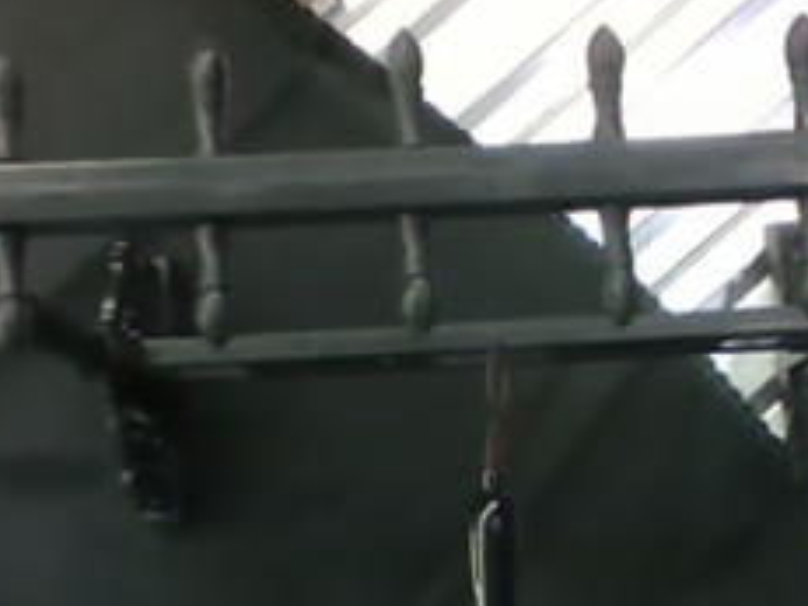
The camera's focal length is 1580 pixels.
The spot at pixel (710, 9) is 0 millimetres above the tabletop.
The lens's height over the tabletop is 616 millimetres.
